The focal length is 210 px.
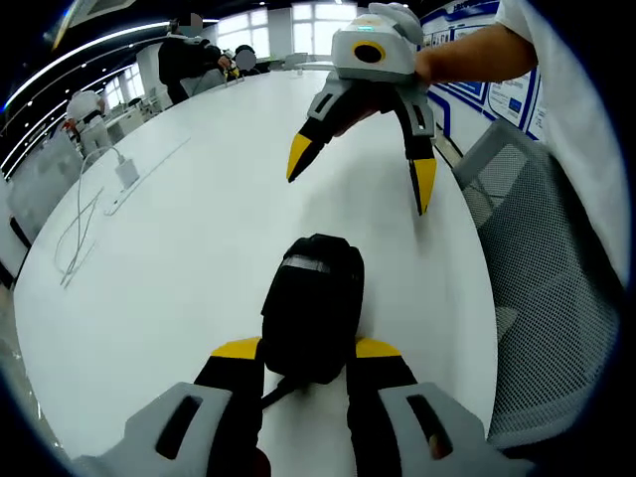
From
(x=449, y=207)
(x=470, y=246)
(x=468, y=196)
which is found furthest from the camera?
(x=468, y=196)

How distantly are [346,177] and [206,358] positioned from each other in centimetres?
27.3

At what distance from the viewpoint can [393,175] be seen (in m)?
0.293

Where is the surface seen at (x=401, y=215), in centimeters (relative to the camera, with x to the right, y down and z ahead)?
(10.9, -3.2, 24.0)

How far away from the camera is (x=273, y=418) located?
4.33 inches

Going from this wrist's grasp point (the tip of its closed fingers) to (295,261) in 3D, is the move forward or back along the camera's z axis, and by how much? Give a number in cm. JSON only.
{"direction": "back", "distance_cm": 2.6}

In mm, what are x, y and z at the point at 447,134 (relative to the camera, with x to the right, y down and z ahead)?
(1931, -1526, 2271)

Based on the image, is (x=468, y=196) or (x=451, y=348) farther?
(x=468, y=196)

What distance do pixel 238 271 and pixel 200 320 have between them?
0.060 metres

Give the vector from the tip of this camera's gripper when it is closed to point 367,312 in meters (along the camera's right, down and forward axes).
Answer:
(0.042, 0.002, 0.051)

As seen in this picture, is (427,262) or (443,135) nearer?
(427,262)

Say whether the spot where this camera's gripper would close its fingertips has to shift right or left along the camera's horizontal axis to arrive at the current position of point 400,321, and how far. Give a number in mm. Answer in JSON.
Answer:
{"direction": "right", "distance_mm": 72}

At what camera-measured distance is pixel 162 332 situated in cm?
14.6

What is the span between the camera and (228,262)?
0.196 meters

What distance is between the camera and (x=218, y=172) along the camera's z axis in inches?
11.79

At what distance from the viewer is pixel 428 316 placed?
161 millimetres

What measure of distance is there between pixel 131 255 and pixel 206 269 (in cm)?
12.9

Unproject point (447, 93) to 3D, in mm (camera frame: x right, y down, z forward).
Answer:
(1952, -2131, 2001)

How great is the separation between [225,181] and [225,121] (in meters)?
0.318

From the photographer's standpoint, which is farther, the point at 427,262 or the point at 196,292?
the point at 427,262

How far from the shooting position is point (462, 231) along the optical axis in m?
0.225

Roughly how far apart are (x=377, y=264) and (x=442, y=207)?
150 millimetres

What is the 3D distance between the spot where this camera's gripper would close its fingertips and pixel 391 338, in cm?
7.4

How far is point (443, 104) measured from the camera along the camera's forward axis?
2.189 m

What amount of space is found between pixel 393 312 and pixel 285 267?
0.123 metres

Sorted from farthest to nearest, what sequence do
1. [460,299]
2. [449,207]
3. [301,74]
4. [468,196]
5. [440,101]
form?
[440,101] > [301,74] > [468,196] > [449,207] > [460,299]

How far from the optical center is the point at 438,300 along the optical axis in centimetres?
17.0
